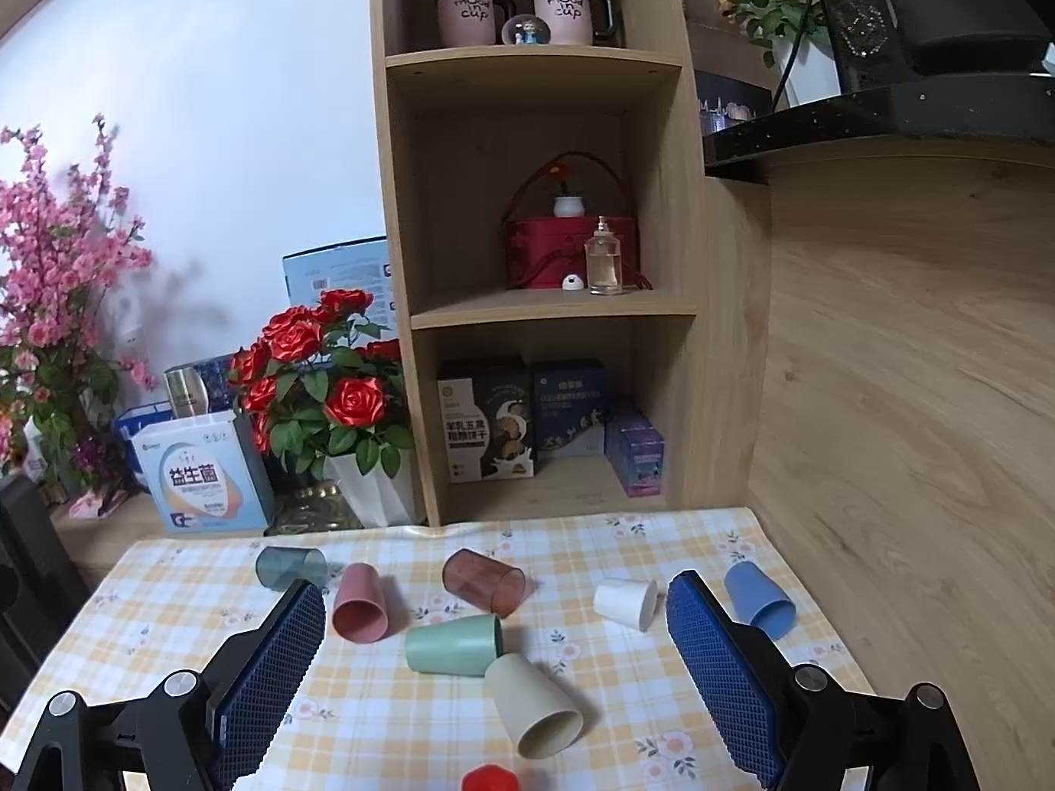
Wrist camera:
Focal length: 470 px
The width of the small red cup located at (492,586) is 2.5 in.
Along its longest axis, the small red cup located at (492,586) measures 4.4 in.
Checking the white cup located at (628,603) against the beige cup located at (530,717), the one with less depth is the beige cup.
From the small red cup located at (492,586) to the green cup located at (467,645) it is 4.0 in.
